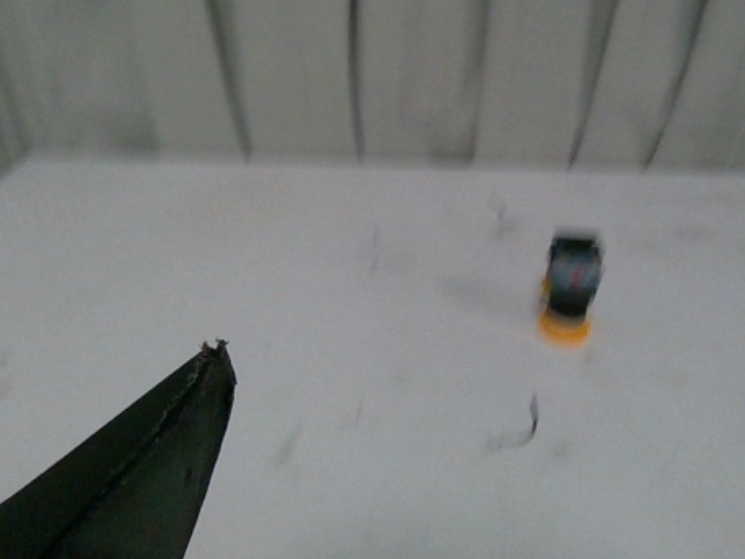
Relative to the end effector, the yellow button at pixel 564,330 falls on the right.
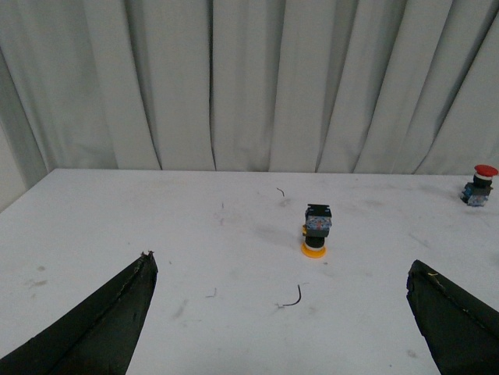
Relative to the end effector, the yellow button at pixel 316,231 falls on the right.
